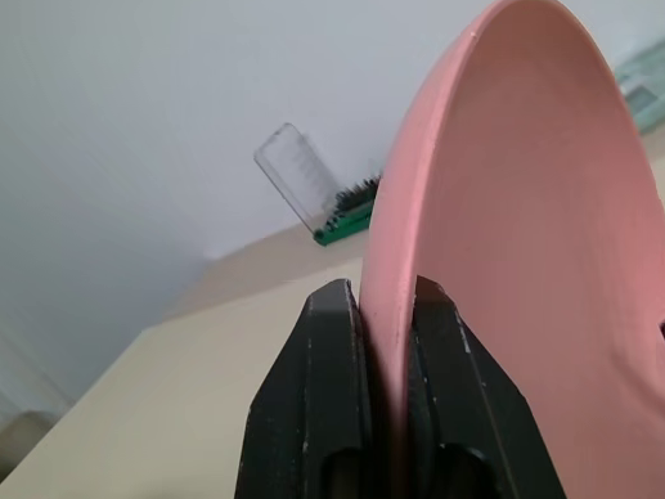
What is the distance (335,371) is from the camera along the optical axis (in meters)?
0.065

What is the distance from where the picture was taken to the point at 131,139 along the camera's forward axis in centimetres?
85.9

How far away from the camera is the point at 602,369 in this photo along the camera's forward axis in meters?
0.188

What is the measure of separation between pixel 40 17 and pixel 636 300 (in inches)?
36.11

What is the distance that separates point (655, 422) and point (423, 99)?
6.52 inches

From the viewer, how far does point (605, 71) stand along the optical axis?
17.1 centimetres

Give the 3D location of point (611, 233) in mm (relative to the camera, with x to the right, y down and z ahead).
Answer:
(109, -6, 200)

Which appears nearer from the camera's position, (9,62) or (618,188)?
(618,188)

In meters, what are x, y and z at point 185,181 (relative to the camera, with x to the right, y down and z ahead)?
(-0.252, -0.116, 0.871)

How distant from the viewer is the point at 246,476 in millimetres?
58

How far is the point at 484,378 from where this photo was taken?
0.215ft

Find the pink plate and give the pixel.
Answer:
(531, 274)

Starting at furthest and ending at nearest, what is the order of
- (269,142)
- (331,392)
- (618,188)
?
1. (269,142)
2. (618,188)
3. (331,392)

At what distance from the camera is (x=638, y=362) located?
0.196 metres

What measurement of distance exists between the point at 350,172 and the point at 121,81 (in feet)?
1.307

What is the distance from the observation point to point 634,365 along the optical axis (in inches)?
7.67

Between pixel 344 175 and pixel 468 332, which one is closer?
pixel 468 332

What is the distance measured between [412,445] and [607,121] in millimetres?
169
